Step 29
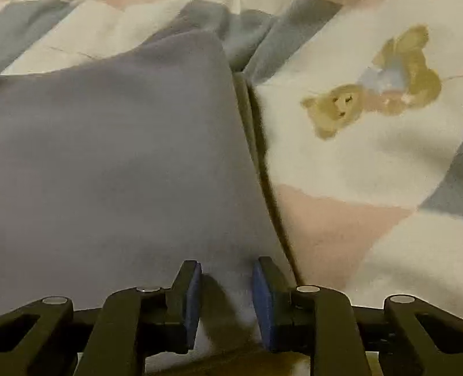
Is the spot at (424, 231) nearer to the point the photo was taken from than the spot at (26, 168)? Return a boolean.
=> true
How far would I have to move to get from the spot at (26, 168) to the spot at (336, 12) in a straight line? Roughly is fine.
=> 19 centimeters
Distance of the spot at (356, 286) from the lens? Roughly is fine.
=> 15 centimeters
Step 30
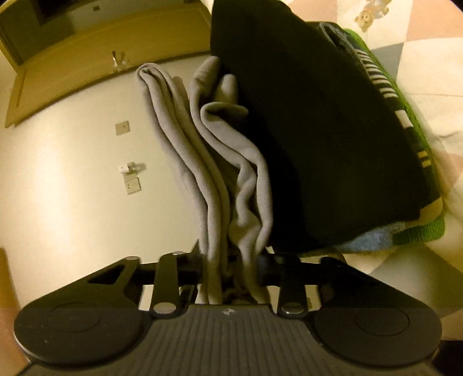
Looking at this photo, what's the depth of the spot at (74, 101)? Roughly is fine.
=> 117 centimeters
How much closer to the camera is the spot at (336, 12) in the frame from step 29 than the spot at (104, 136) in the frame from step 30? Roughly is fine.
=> 93 centimeters
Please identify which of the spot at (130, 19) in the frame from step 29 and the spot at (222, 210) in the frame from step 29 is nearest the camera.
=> the spot at (222, 210) in the frame from step 29
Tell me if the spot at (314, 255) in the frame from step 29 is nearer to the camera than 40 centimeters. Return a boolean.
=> true
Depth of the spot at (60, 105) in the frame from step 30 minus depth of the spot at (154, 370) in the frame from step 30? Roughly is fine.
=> 111 centimeters
